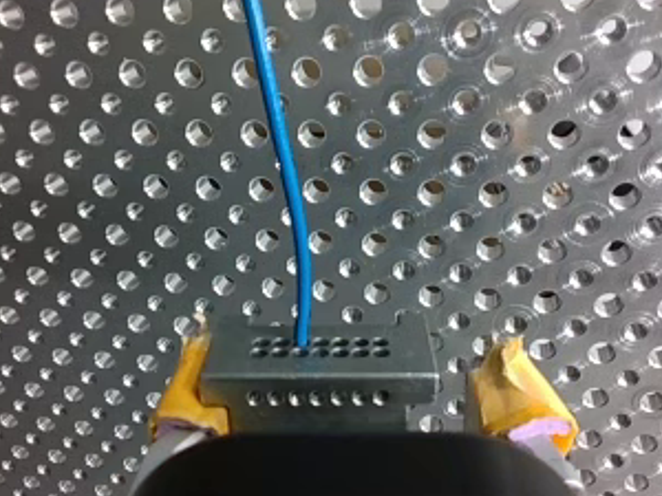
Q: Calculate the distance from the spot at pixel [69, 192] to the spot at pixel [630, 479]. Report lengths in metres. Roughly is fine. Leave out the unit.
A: 0.24
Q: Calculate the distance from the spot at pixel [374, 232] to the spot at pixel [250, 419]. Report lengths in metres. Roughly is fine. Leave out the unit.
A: 0.13
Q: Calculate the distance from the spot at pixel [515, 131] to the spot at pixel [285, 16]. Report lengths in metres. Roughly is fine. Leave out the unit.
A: 0.08
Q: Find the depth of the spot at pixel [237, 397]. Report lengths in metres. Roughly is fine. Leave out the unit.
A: 0.12
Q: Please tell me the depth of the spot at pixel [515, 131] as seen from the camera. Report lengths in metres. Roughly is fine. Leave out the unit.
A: 0.21
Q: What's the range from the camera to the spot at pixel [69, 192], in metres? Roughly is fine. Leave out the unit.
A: 0.25
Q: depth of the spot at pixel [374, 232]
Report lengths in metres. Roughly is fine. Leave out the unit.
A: 0.23
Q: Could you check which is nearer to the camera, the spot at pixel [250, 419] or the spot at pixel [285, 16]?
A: spot at pixel [250, 419]
